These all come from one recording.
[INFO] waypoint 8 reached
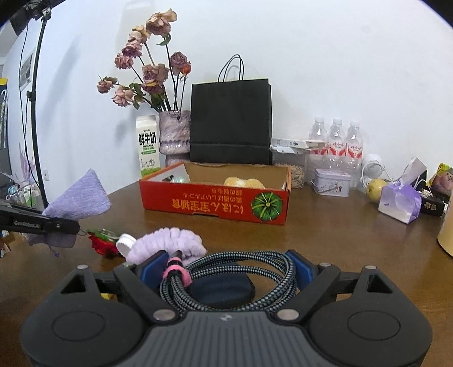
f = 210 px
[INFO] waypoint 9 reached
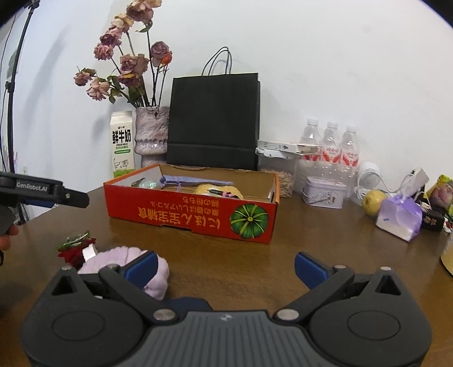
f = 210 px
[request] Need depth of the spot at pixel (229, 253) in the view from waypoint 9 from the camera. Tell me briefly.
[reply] That's 298 mm.
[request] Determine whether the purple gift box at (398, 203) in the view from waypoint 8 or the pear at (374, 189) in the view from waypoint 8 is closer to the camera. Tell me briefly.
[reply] I'd say the purple gift box.
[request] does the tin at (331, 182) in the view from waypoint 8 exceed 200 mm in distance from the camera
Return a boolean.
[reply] True
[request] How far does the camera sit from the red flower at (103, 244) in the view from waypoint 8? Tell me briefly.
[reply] I'd say 279 mm.
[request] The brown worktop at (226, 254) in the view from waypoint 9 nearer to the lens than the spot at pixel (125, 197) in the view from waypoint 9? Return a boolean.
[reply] True
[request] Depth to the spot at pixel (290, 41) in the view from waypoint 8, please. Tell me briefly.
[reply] It's 526 mm away.
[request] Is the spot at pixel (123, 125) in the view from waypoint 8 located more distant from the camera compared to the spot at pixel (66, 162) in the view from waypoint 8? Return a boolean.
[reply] False
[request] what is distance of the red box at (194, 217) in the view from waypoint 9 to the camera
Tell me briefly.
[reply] 334 mm from the camera.
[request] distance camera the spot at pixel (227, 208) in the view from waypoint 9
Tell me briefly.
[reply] It's roughly 315 mm from the lens.
